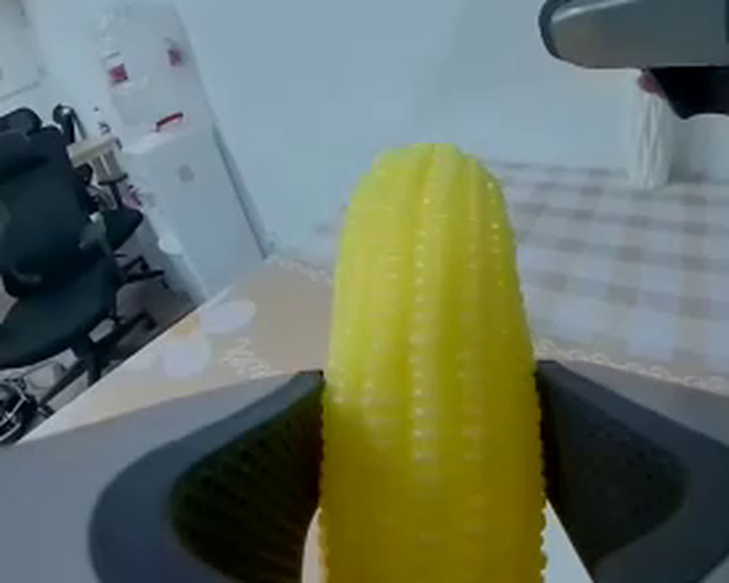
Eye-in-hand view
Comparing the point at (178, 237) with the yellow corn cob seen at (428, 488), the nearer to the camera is the yellow corn cob seen at (428, 488).
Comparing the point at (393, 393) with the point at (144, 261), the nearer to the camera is the point at (393, 393).
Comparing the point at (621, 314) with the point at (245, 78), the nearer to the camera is the point at (621, 314).
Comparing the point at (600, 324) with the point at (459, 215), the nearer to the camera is the point at (459, 215).
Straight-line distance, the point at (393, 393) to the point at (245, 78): 48.1 in.
